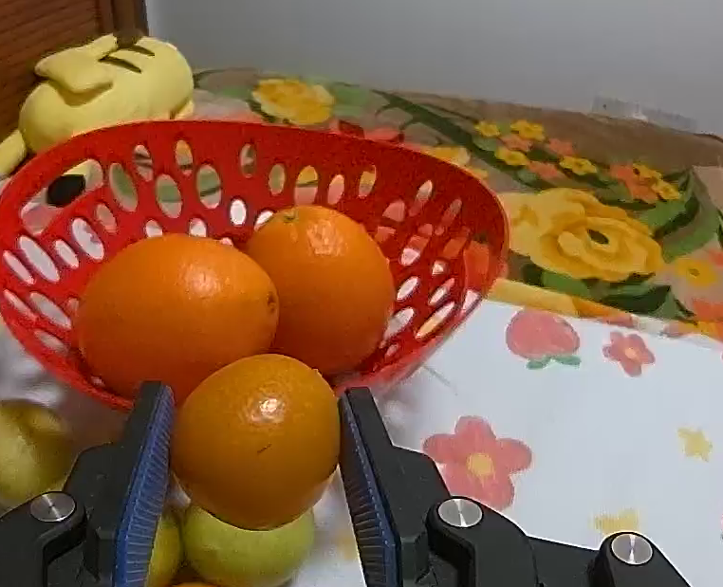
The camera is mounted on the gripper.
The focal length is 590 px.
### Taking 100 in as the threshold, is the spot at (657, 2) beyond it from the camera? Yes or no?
No

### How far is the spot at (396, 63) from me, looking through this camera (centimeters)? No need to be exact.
It's about 205 cm away.

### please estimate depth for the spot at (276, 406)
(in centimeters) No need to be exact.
Close to 11 cm.

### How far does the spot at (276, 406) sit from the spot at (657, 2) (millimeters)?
Best guess: 2146 mm.

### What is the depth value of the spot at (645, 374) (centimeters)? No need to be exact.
It's about 33 cm away.

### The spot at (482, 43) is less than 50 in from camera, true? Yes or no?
No

